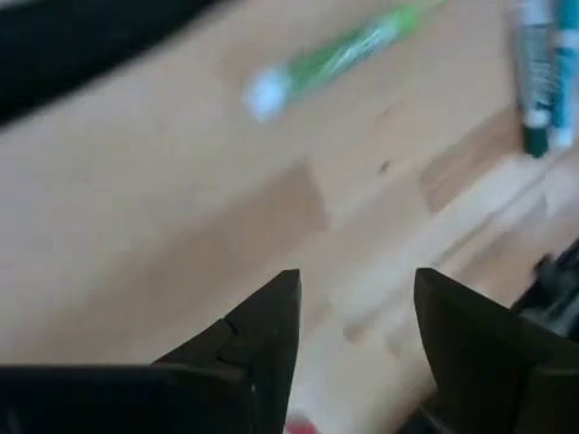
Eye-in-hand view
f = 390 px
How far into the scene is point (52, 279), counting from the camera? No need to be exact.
approx. 0.19m
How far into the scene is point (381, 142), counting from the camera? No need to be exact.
approx. 0.25m
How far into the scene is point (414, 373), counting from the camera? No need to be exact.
approx. 0.31m
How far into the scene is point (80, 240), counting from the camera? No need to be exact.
approx. 0.19m
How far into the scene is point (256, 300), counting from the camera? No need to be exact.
approx. 0.08m
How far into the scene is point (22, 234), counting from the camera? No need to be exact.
approx. 0.18m
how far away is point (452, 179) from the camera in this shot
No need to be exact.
approx. 0.29m
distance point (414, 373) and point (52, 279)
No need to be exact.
approx. 0.26m
